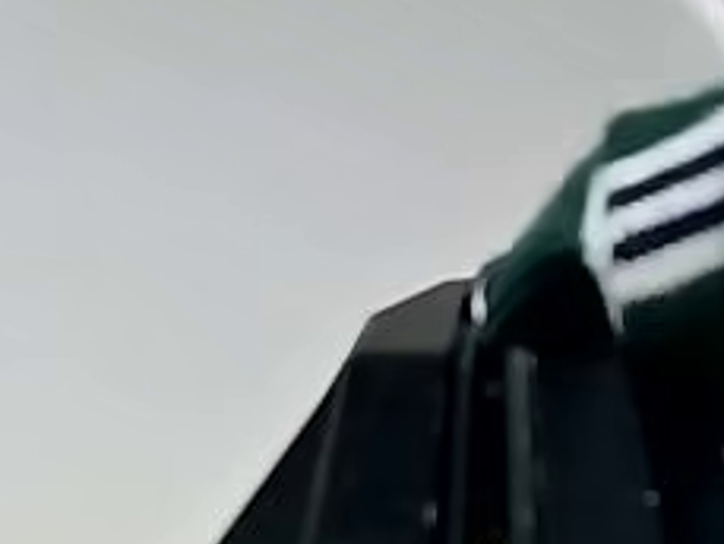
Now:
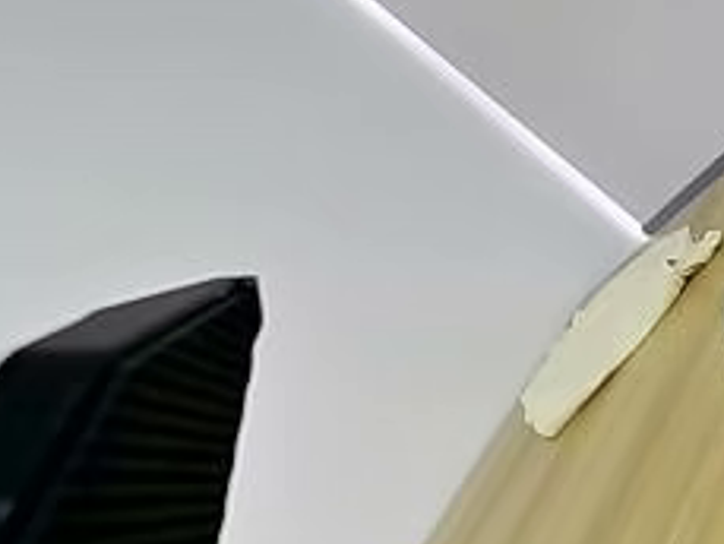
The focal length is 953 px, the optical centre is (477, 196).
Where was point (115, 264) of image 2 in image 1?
[453, 139]
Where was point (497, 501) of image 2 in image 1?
hidden
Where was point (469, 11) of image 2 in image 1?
out of view
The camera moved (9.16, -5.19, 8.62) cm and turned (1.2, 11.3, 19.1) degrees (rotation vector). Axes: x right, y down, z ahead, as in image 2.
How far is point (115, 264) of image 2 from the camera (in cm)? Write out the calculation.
Same point in image 1: (453, 139)
Lens distortion: small
Without the rotation = (453, 139) rotated by (-1.2, -11.3, -19.1) degrees = (250, 200)
Shift in x = 250 - 115 = 135 px
Pixels from centre = 250 - 477 = -227 px
Depth = (focal length * move right - pixels from centre * move ahead) / shift = (953 * 9.16 - (-227) * 8.62) / 135 = (8729.48 - (-1956.74)) / 135 = 10686.22 / 135 = 79.2 cm
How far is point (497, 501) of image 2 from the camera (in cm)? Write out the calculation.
Same point in image 1: hidden, so can't triangulate
Estimated depth: about 79.8 cm
